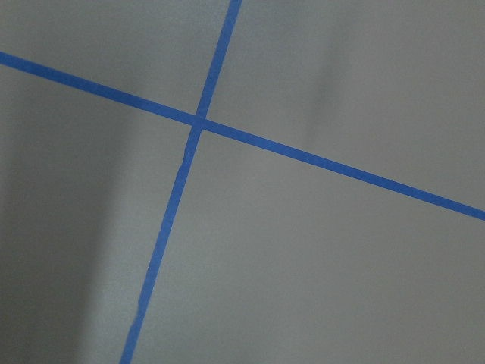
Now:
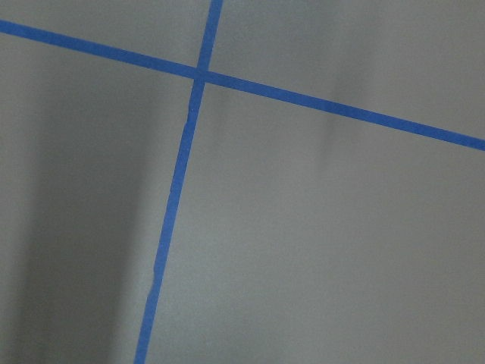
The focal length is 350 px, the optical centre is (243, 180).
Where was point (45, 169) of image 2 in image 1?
[40, 201]
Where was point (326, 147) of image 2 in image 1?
[308, 195]
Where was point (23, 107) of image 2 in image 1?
[24, 140]
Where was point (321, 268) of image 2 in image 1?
[297, 306]
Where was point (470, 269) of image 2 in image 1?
[427, 310]
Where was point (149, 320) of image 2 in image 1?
[131, 351]
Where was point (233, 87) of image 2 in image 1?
[227, 135]
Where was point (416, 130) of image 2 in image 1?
[387, 185]
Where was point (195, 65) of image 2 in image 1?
[194, 113]
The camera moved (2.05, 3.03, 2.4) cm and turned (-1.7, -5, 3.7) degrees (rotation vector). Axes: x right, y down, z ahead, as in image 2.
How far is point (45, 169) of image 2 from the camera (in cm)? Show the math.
Match in image 1: (40, 201)
Lens distortion: small
With the camera's turn undone = (40, 201) rotated by (1.7, 5, -3.7) degrees = (81, 201)
Shift in x = 81 − 45 = 36 px
Pixels from centre = 81 − 243 = -162 px
Depth = (focal length × move right − pixels from centre × move ahead) ÷ shift = (350 × 2.05 − (-162) × 2.4) ÷ 36 = (717.5 − (-388.8)) ÷ 36 = 1106.3 ÷ 36 = 30.7 cm
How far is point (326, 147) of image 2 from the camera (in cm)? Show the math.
Match in image 1: (308, 195)
Lens distortion: small
With the camera's turn undone = (308, 195) rotated by (1.7, 5, -3.7) degrees = (341, 179)
Shift in y = 179 − 147 = 32 px
Pixels from centre = 179 − 180 = -1 px
Depth = (focal length × move down − pixels from centre × move ahead) ÷ shift = (350 × 3.03 − (-1) × 2.4) ÷ 32 = (1060.5 − (-2.4)) ÷ 32 = 1062.9 ÷ 32 = 33.2 cm
